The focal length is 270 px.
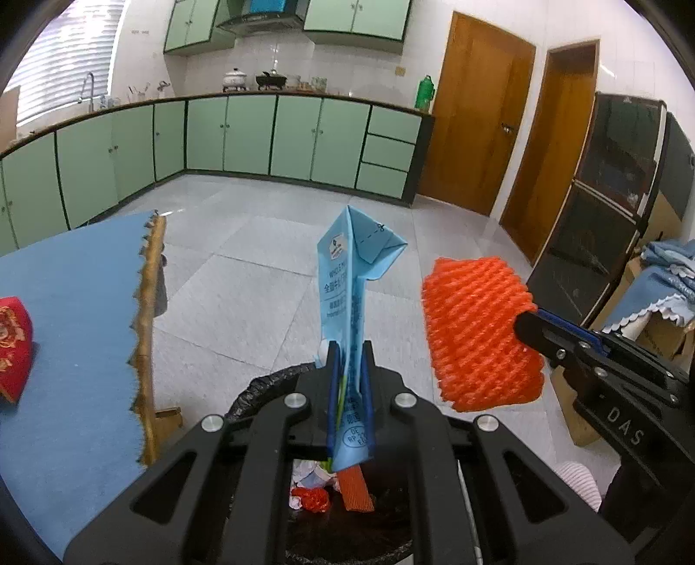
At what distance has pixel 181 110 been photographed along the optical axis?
1610 millimetres

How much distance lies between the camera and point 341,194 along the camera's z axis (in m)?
2.036

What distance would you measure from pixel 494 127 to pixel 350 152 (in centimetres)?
148.2

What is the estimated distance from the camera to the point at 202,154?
1923mm

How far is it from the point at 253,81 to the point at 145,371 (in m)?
2.773

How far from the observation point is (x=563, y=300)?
3.032 ft

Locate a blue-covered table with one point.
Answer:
[74,322]

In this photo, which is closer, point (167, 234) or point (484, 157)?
point (167, 234)

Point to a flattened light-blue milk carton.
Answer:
(348,295)

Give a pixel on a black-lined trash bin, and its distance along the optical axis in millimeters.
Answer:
(269, 386), 363 millimeters

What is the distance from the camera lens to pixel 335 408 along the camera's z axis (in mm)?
75

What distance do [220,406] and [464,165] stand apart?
2634 mm

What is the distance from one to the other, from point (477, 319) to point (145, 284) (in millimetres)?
283

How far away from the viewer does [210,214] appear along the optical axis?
1.434m

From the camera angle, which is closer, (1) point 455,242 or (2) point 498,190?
(1) point 455,242

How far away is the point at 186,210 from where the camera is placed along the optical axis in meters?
1.433

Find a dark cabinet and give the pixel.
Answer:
(609,242)

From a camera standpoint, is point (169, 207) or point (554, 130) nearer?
point (169, 207)

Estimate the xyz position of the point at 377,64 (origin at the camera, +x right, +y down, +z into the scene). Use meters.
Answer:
(0.234, -1.985, 1.776)

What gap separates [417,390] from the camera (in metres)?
0.742

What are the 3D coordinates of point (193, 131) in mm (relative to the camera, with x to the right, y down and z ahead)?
(-1416, -1382, 1783)
